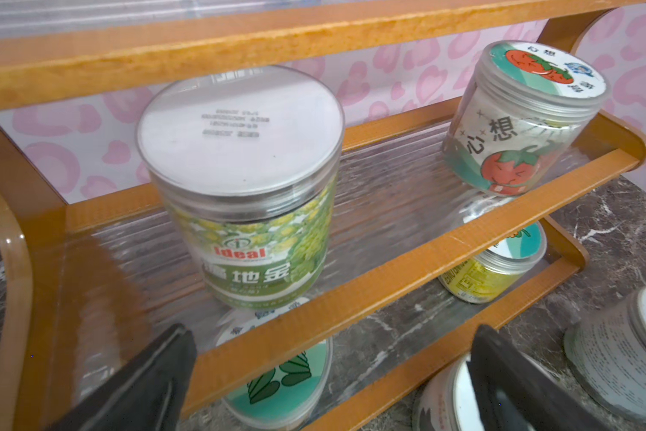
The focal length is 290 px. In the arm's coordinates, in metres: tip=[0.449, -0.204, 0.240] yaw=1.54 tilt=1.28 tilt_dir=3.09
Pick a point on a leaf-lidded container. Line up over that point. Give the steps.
Leaf-lidded container: at (283, 381)
Going straight down, the gripper lands at: (322, 389)
Error right in the picture ≈ -0.024 m
Error up in the picture ≈ 0.015 m
Picture right, in the arm's axes = (cos(yaw), sin(yaw)) = (cos(1.54), sin(1.54)) = (0.031, 1.000)
Picture up, in the arm's axes = (-sin(yaw), cos(yaw)) = (-1.000, 0.031)
Move = error right * picture right + error up * picture up = -0.024 * (0.031, 1.000) + 0.015 * (-1.000, 0.031) = (-0.016, -0.024) m
New position = tip + move = (0.449, -0.204) + (-0.016, -0.024) = (0.433, -0.228) m
Length of the move = sqrt((-0.016)^2 + (-0.024)^2) = 0.029 m
Lined up before moving (within 0.02 m)? 0.029 >= 0.02, so no
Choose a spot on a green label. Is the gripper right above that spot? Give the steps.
Green label: at (266, 261)
Going straight down, the gripper lands at: (322, 389)
Error right in the picture ≈ -0.027 m
Error up in the picture ≈ 0.032 m
Picture right, in the arm's axes = (cos(yaw), sin(yaw)) = (cos(1.54), sin(1.54)) = (0.031, 1.000)
Picture up, in the arm's axes = (-sin(yaw), cos(yaw)) = (-1.000, 0.031)
Move = error right * picture right + error up * picture up = -0.027 * (0.031, 1.000) + 0.032 * (-1.000, 0.031) = (-0.033, -0.026) m
New position = tip + move = (0.449, -0.204) + (-0.033, -0.026) = (0.416, -0.230) m
Length of the move = sqrt((-0.033)^2 + (-0.026)^2) = 0.042 m
Lined up (within 0.02 m)? 0.042 >= 0.02, so no
